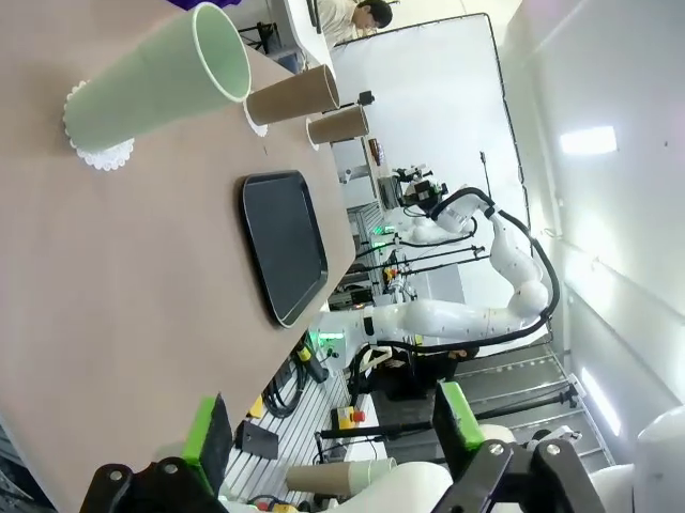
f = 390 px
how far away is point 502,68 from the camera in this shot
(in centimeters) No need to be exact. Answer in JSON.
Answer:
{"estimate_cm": 346}
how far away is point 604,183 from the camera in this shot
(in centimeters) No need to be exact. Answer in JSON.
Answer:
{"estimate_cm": 259}
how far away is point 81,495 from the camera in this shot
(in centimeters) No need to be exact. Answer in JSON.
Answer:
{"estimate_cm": 22}
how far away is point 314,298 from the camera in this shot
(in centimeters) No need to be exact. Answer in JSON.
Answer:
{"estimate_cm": 86}
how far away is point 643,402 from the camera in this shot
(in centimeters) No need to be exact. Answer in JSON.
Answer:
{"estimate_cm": 227}
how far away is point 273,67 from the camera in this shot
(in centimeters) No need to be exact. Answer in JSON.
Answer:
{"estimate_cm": 85}
